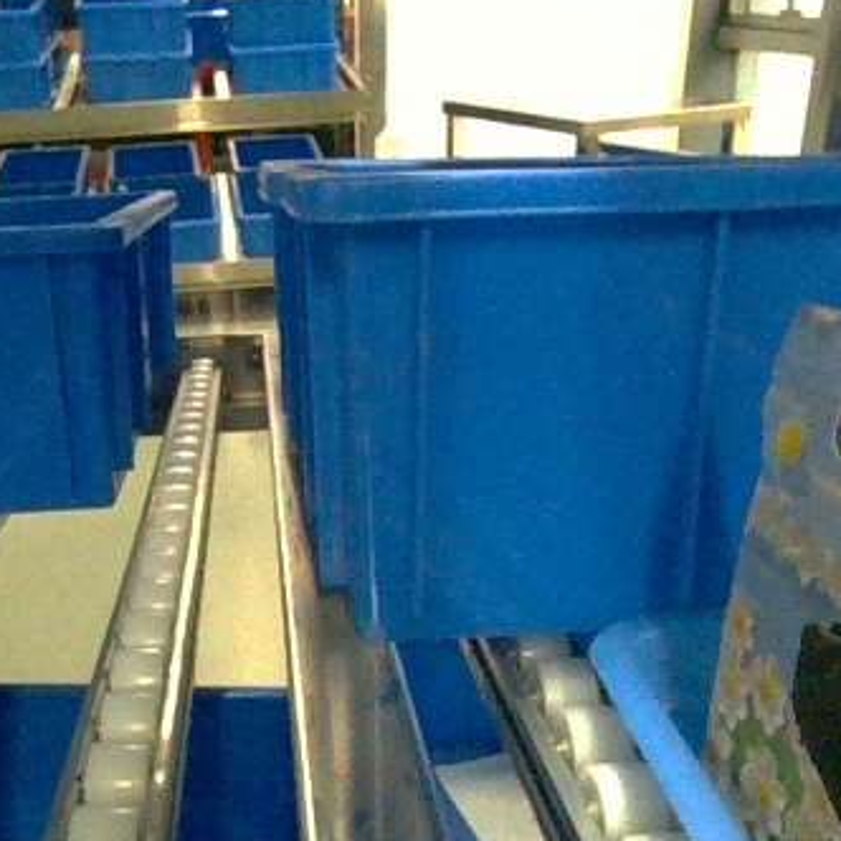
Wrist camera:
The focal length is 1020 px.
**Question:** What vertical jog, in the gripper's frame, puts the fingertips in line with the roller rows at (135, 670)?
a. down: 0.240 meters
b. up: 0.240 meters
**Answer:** a.

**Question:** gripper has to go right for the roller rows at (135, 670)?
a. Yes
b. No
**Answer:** b.

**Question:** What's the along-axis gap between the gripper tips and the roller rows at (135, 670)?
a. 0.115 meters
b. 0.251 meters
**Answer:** b.

